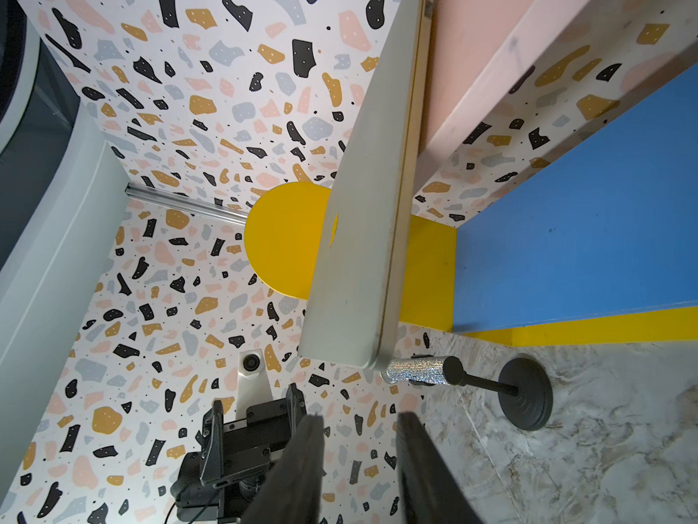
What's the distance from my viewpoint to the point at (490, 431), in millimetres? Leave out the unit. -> 586
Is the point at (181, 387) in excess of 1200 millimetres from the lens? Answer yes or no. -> no
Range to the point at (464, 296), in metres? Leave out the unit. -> 0.523
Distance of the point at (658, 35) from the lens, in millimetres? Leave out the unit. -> 331
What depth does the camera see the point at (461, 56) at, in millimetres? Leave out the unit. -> 107
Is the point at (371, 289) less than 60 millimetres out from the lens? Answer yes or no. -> no
